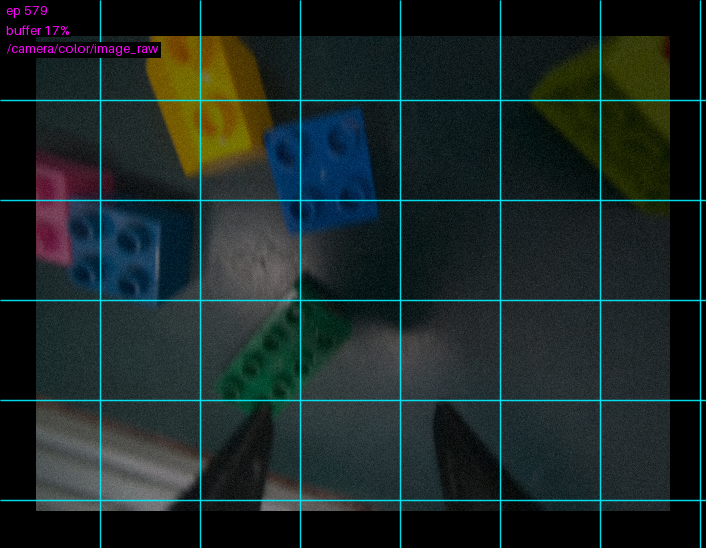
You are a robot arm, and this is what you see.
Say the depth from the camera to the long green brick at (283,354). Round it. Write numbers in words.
Eleven centimetres

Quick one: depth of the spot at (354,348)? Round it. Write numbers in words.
Thirteen centimetres

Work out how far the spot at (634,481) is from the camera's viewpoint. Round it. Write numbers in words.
Fifteen centimetres

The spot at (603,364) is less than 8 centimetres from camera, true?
No

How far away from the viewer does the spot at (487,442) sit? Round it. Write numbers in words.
Fourteen centimetres

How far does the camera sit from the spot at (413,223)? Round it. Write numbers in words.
Eleven centimetres

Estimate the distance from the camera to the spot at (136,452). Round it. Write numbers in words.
Fifteen centimetres

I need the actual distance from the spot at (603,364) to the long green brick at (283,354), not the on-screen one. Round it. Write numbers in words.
Fifteen centimetres

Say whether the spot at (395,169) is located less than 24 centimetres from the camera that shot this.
Yes

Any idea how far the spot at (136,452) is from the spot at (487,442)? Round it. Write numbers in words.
Nineteen centimetres

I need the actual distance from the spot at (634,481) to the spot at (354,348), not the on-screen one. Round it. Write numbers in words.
Seventeen centimetres

